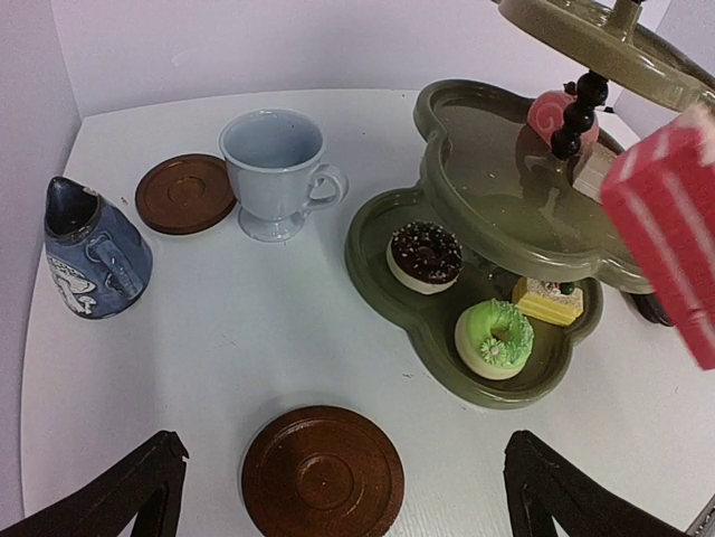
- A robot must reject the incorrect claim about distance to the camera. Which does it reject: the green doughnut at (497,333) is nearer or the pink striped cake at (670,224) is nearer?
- The green doughnut is nearer.
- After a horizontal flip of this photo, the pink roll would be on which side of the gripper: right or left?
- Left.
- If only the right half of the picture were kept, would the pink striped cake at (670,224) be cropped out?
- No.
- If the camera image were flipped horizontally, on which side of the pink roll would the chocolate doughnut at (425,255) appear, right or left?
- Right.
